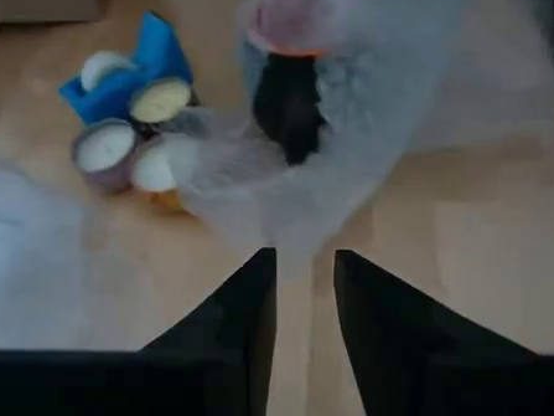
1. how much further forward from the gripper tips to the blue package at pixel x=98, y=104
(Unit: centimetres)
26.6
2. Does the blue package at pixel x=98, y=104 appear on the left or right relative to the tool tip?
left
